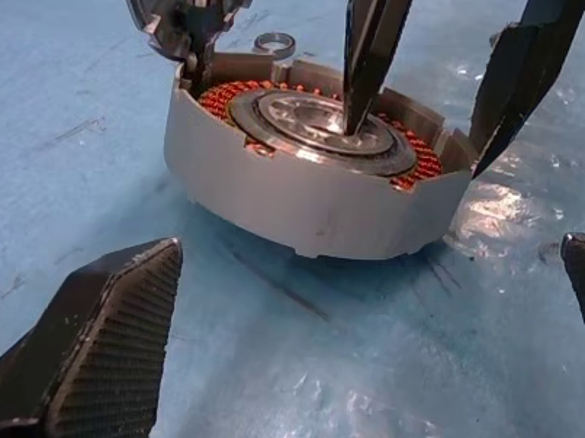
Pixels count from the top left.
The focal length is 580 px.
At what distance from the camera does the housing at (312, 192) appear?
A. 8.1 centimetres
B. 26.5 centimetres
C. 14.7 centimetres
C. 14.7 centimetres
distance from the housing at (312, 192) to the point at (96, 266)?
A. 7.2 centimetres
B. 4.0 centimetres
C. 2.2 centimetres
A. 7.2 centimetres
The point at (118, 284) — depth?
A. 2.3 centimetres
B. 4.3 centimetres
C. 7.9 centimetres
C. 7.9 centimetres
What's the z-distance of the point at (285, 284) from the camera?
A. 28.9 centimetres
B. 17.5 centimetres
B. 17.5 centimetres
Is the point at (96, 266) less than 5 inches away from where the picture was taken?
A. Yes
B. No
A. Yes
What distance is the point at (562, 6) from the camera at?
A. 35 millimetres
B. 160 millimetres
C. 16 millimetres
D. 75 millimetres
B. 160 millimetres
